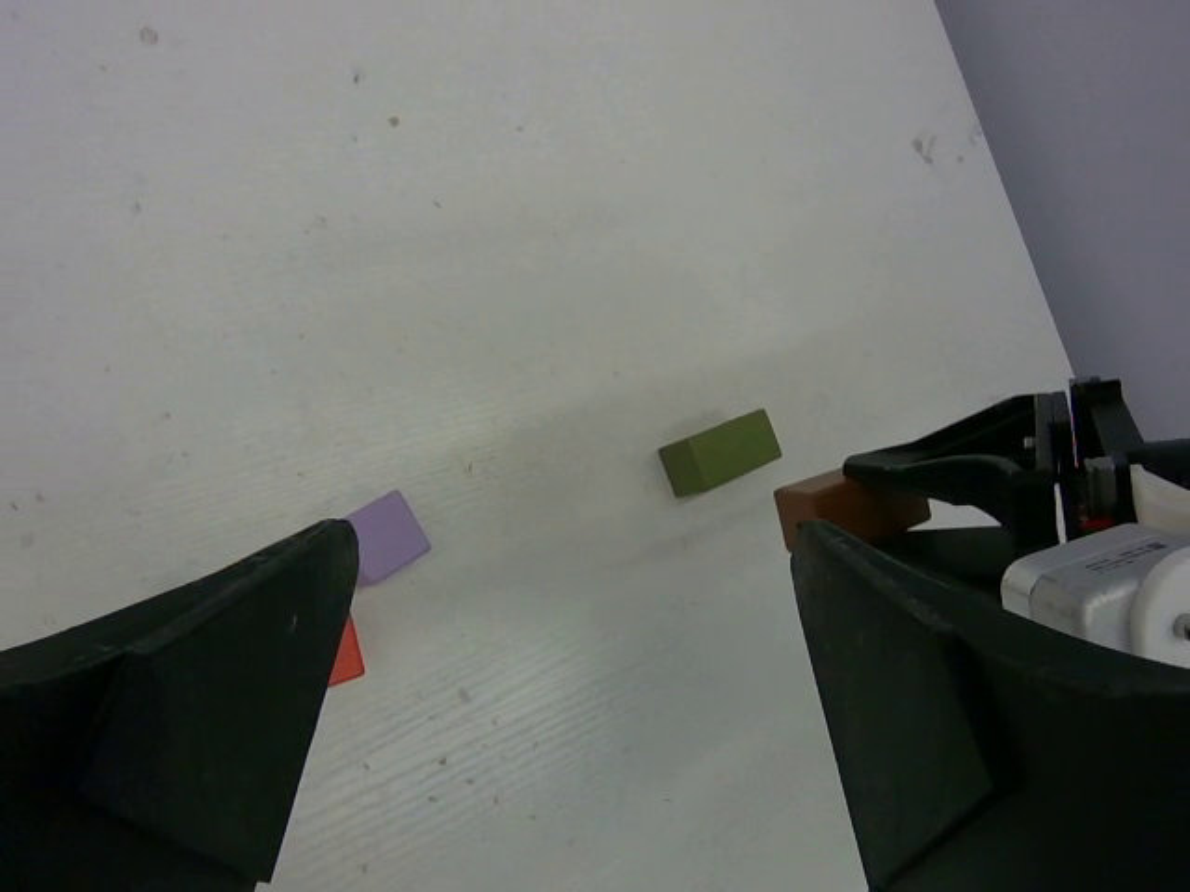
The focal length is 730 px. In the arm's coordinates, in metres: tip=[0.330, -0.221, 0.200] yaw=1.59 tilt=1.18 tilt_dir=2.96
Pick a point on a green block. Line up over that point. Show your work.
Green block: pixel (720, 454)
Going straight down, the gripper lands at: (376, 623)
Error right in the image ≈ 0.172 m
Error up in the image ≈ 0.096 m
Image right, in the arm's axes = (cos(yaw), sin(yaw)) = (cos(1.59), sin(1.59)) = (-0.019, 1.000)
Image up, in the arm's axes = (-sin(yaw), cos(yaw)) = (-1.000, -0.019)
Move = error right × image right + error up × image up = 0.172 × (-0.019, 1.000) + 0.096 × (-1.000, -0.019) = (-0.099, 0.170) m
New position = tip + move = (0.330, -0.221) + (-0.099, 0.170) = (0.231, -0.051) m
Distance to move = √((-0.099)² + 0.170²) = 0.197 m
Lined up already (within 0.02 m)? 0.197 ≥ 0.02, so no
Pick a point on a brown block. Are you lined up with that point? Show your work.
Brown block: pixel (846, 508)
Going straight down, the gripper lands at: (376, 623)
Error right in the image ≈ 0.188 m
Error up in the image ≈ 0.052 m
Image right, in the arm's axes = (cos(yaw), sin(yaw)) = (cos(1.59), sin(1.59)) = (-0.019, 1.000)
Image up, in the arm's axes = (-sin(yaw), cos(yaw)) = (-1.000, -0.019)
Move = error right × image right + error up × image up = 0.188 × (-0.019, 1.000) + 0.052 × (-1.000, -0.019) = (-0.056, 0.187) m
New position = tip + move = (0.330, -0.221) + (-0.056, 0.187) = (0.274, -0.034) m
Distance to move = √((-0.056)² + 0.187²) = 0.195 m
Lined up (within 0.02 m)? 0.195 ≥ 0.02, so no
